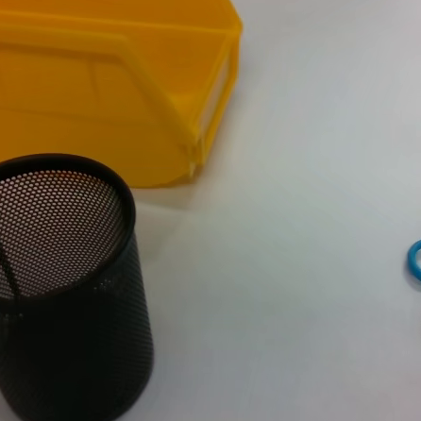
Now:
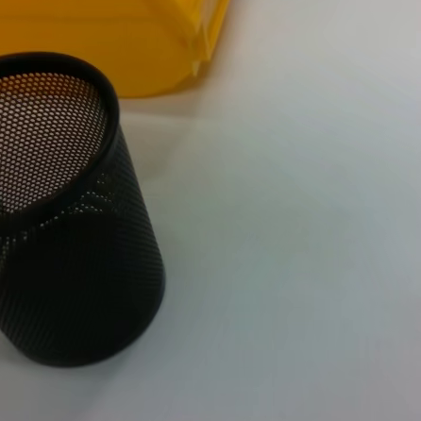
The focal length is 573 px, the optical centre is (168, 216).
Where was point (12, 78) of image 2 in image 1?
[42, 173]
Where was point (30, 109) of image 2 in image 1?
[52, 198]
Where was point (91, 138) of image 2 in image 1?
[102, 228]
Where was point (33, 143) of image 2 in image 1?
[49, 226]
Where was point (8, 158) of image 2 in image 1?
[25, 237]
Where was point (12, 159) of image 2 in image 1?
[29, 238]
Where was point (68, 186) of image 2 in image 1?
[90, 274]
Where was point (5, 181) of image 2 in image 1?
[20, 257]
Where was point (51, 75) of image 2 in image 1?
[75, 174]
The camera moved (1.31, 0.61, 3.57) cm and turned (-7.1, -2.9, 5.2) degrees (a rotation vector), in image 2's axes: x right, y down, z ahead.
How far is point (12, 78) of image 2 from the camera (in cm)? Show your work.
Match in image 1: (42, 173)
Lens distortion: small
With the camera's turn undone = (42, 173) rotated by (7.1, 2.9, -5.2) degrees = (64, 112)
Parallax in x = 64 - 12 = 52 px
Pixels from centre = 64 - 168 = -104 px
Depth = (focal length * move right - pixels from centre * move ahead) / parallax = (573 * 1.31 - (-104) * 3.57) / 52 = (750.63 - (-371.28)) / 52 = 1121.91 / 52 = 21.6 cm
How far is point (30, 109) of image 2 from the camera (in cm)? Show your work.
Match in image 1: (52, 198)
Lens distortion: small
With the camera's turn undone = (52, 198) rotated by (7.1, 2.9, -5.2) degrees = (76, 136)
Parallax in x = 76 - 30 = 46 px
Pixels from centre = 76 - 168 = -92 px
Depth = (focal length * move right - pixels from centre * move ahead) / parallax = (573 * 1.31 - (-92) * 3.57) / 46 = (750.63 - (-328.44)) / 46 = 1079.07 / 46 = 23.5 cm
